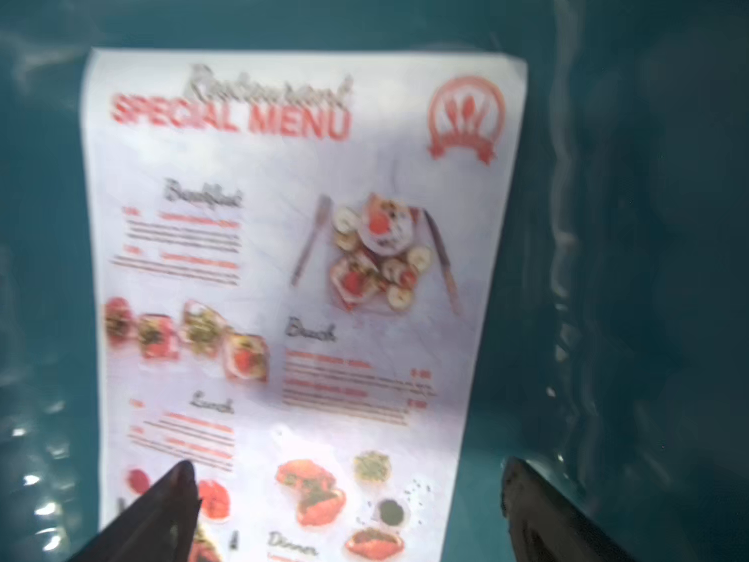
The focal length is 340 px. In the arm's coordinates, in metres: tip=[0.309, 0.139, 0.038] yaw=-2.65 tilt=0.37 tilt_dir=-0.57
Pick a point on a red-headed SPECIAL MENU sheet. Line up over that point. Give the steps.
Red-headed SPECIAL MENU sheet: pixel (297, 186)
Where the gripper would land: (360, 444)
Offset right in the image ≈ -0.020 m
Offset up in the image ≈ 0.079 m
Image right, in the arm's axes = (cos(yaw), sin(yaw)) = (cos(-2.65), sin(-2.65)) = (-0.882, -0.472)
Image up, in the arm's axes = (-sin(yaw), cos(yaw)) = (0.472, -0.882)
Move = offset right * image right + offset up * image up = -0.020 * (-0.882, -0.472) + 0.079 * (0.472, -0.882) = (0.055, -0.060) m
Target = tip + move = (0.309, 0.139) + (0.055, -0.060) = (0.364, 0.079) m
Length of the move = sqrt(0.055^2 + (-0.060)^2) = 0.081 m
Lined up already (within 0.02 m)? 0.081 >= 0.02, so no
